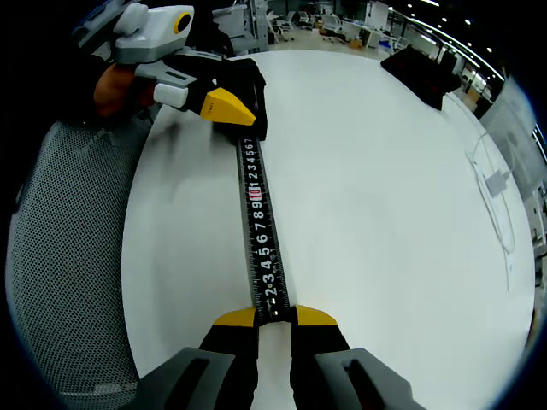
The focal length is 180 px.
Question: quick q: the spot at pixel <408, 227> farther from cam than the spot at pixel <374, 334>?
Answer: Yep.

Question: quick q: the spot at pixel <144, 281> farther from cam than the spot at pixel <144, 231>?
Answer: Nope.

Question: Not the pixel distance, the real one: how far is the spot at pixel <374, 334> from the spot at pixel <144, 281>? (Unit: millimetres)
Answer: 207 mm.

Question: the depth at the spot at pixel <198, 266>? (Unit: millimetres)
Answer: 138 mm.

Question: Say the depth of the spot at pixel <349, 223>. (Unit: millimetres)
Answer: 147 mm.

